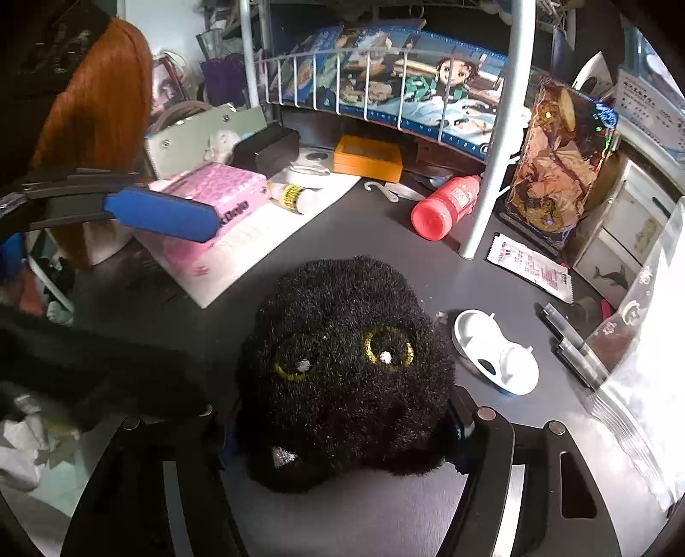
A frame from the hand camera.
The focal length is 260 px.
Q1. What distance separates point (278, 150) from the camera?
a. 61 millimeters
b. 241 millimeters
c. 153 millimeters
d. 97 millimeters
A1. b

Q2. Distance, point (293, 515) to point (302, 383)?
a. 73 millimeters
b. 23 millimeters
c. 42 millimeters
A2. a

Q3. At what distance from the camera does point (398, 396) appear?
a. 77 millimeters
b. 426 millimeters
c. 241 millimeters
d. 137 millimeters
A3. a

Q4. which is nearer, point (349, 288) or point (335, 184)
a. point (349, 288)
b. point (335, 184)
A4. a

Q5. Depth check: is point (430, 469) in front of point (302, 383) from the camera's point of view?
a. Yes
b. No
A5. b

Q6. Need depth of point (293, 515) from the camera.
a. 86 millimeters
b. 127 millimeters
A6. a

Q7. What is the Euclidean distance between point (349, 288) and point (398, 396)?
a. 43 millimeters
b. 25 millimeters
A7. a

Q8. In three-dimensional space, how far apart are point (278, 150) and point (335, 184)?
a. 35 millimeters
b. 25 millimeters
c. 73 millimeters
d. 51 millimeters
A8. c

